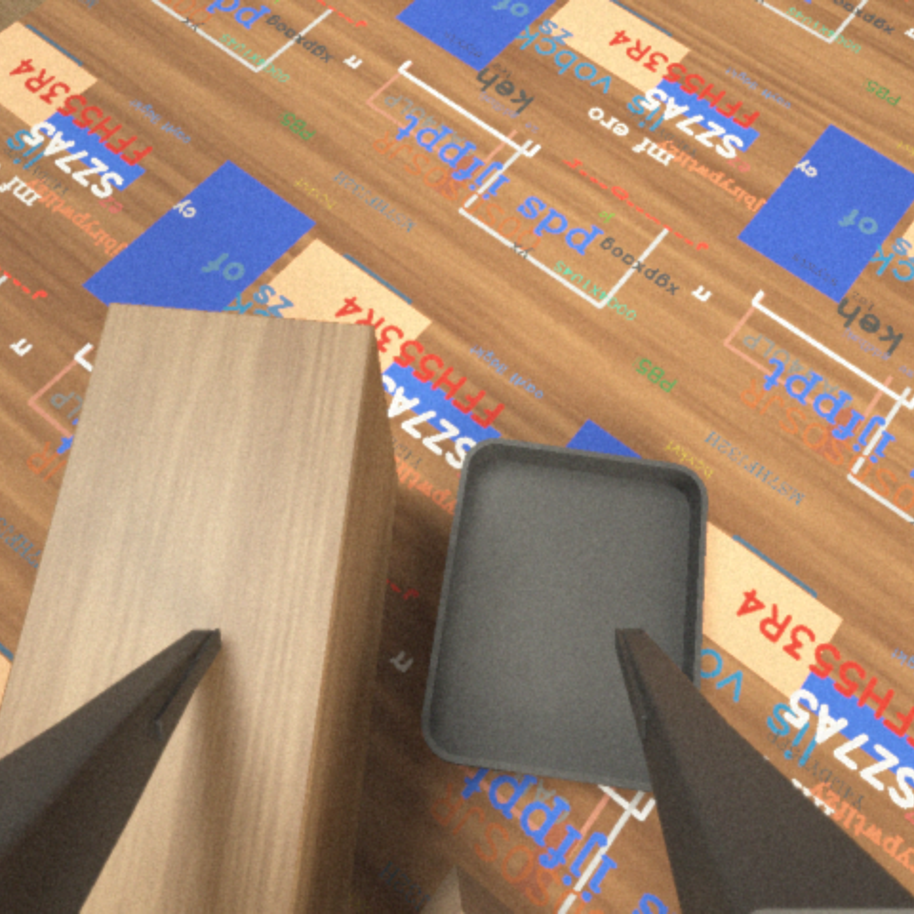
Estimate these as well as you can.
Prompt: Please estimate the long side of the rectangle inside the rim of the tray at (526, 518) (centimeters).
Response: 10.3cm

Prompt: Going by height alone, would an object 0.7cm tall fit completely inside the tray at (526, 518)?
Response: yes

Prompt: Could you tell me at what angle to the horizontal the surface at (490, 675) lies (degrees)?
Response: 0°

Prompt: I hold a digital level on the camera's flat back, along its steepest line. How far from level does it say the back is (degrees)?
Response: 21°

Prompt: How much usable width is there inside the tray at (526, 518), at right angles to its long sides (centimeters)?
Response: 8.1cm

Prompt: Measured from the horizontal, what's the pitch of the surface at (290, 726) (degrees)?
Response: 0°

